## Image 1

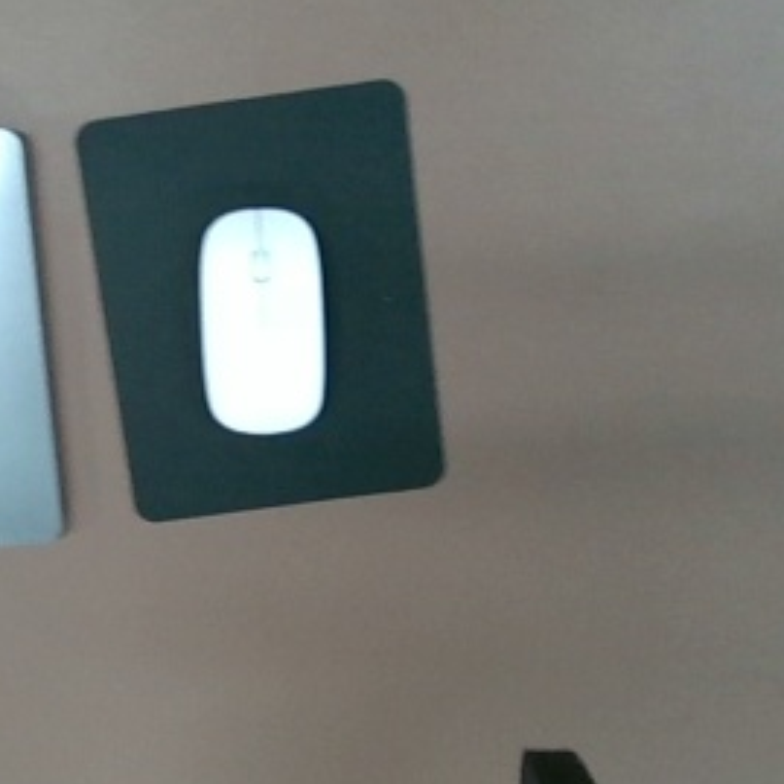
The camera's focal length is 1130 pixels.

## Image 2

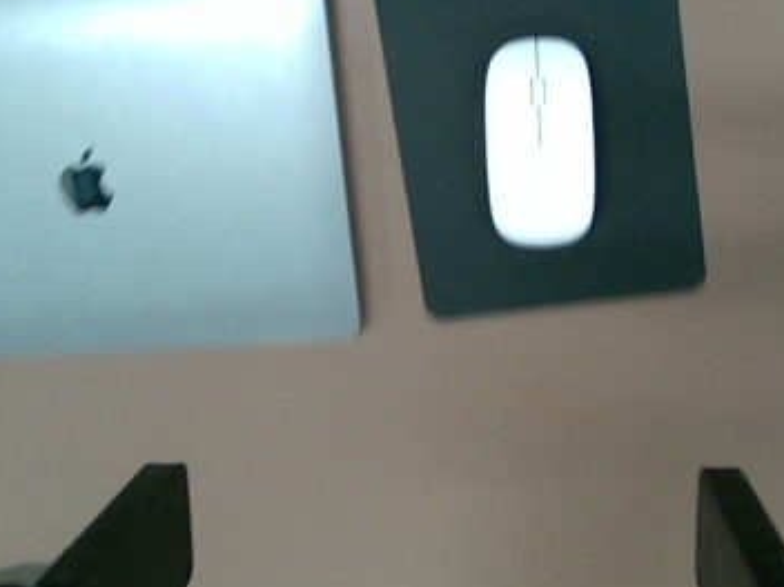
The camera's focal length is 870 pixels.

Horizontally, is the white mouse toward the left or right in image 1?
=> Left.
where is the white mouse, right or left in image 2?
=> Right.
